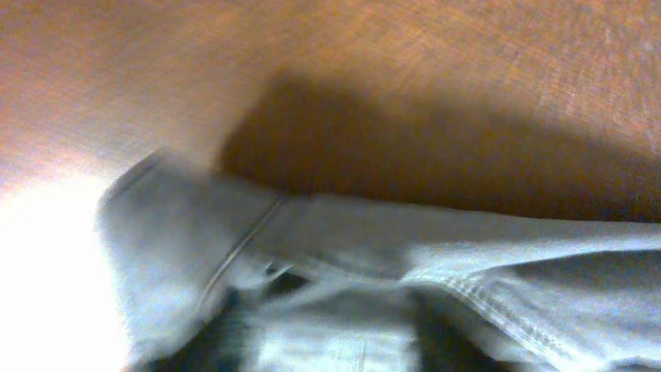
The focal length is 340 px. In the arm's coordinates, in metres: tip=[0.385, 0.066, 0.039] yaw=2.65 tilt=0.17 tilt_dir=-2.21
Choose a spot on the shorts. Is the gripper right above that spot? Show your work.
Shorts: pixel (466, 279)
Where the gripper would land: (327, 248)
Offset right in the picture ~ 0.060 m
Offset up in the picture ~ -0.018 m
Picture right, in the arm's axes = (cos(yaw), sin(yaw)) = (cos(2.65), sin(2.65)) = (-0.882, 0.472)
Picture up, in the arm's axes = (-sin(yaw), cos(yaw)) = (-0.472, -0.882)
Move = offset right * picture right + offset up * picture up = 0.060 * (-0.882, 0.472) + (-0.018) * (-0.472, -0.882) = (-0.044, 0.044) m
New position = tip + move = (0.385, 0.066) + (-0.044, 0.044) = (0.341, 0.110) m
Distance to move = sqrt((-0.044)**2 + 0.044**2) = 0.062 m
Lined up (within 0.02 m)? 0.062 >= 0.02, so no
